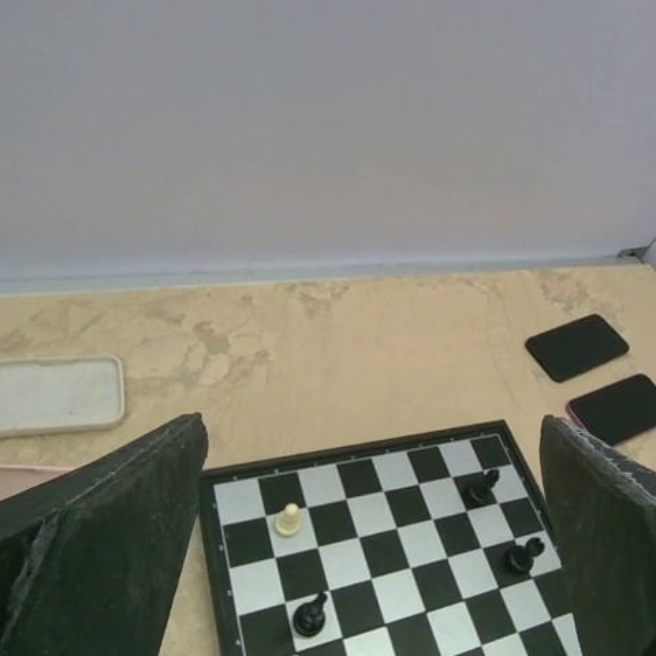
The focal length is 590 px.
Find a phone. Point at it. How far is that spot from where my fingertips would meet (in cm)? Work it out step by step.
Where the fingertips would meet: pixel (372, 429), depth ~ 14.8 cm
Phone: pixel (574, 347), depth ~ 75.8 cm
Ahead = object depth - fingertip depth = 75.8 - 14.8 = 61.0 cm
Right of the fingertips ~ 22.8 cm
Down from the fingertips ~ -0.5 cm
Total distance = sqrt(ahead**2 + right**2 + down**2) = sqrt(61.0**2 + 22.8**2 + (-0.5)**2) = 65.1 cm
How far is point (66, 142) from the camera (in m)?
0.51
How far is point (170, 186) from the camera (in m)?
0.58
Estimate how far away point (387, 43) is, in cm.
54.4
